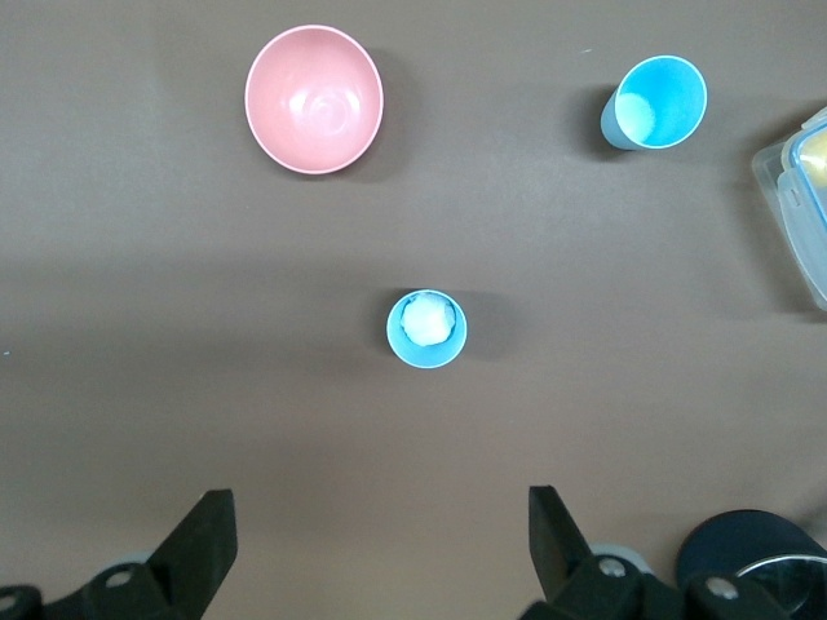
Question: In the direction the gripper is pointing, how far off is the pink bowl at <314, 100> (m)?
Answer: approx. 0.373 meters

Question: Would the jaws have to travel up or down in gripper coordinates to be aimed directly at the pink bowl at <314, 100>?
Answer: up

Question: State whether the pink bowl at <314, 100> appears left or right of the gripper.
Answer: left

